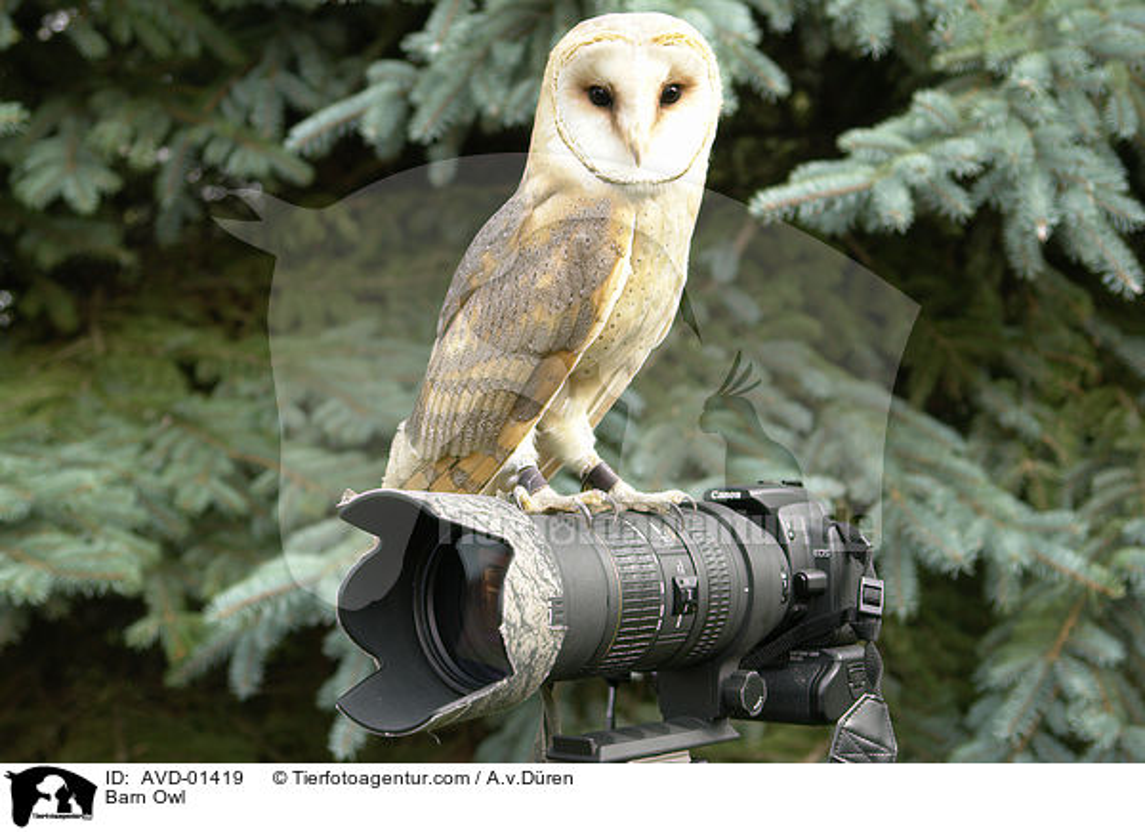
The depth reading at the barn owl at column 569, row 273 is 106.3 centimetres.
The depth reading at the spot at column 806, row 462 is 137.2 centimetres.
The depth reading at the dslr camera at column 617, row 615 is 101.9 centimetres.
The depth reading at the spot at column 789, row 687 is 117.3 centimetres.
